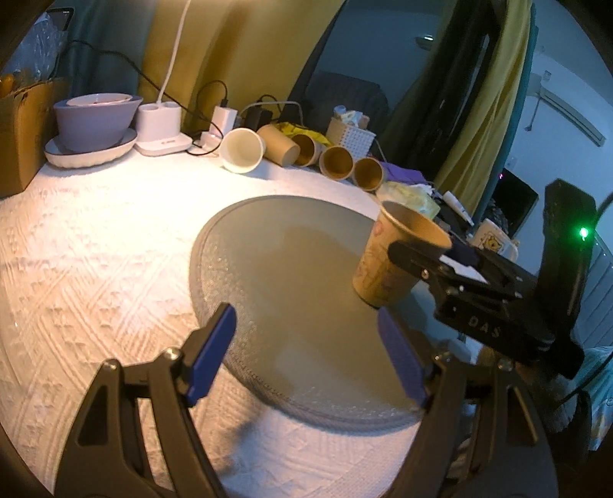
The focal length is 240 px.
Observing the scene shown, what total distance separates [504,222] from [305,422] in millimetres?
1908

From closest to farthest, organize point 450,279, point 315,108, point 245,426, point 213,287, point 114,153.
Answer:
point 245,426
point 450,279
point 213,287
point 114,153
point 315,108

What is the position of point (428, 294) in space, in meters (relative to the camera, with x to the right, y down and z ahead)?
(0.153, 0.057, 0.261)

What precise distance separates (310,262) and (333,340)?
8.7 cm

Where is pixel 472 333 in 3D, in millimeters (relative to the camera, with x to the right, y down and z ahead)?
(93, 47, 100)

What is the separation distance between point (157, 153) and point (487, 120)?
135.0cm

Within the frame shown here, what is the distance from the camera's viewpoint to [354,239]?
0.993 ft

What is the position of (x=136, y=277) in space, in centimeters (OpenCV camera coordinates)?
(-12.7, 2.1, 14.4)

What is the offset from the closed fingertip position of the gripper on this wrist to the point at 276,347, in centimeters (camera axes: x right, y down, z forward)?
(-2.0, 3.2, 1.8)

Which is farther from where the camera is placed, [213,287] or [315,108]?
[315,108]

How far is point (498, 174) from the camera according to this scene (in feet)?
2.903

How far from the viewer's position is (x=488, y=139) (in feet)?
2.754

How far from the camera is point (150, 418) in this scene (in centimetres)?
7.9

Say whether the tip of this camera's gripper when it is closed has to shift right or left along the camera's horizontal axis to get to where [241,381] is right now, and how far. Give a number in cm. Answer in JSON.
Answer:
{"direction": "left", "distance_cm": 3.8}

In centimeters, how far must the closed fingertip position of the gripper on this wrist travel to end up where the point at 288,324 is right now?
4.4

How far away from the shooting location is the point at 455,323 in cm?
10.6

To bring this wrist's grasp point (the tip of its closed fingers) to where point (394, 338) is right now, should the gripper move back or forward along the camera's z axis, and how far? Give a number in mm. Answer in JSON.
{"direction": "back", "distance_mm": 35}

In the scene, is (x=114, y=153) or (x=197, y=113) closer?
(x=114, y=153)

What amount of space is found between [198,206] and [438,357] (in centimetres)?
25.9

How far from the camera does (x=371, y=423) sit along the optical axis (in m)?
0.120

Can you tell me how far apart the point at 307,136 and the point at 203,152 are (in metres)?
0.209

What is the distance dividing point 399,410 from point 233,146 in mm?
391

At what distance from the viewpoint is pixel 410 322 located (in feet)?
0.688

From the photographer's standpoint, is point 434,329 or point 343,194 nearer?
point 434,329

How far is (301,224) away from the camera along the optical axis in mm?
286

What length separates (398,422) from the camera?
0.124m

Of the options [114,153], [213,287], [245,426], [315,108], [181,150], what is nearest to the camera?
[245,426]
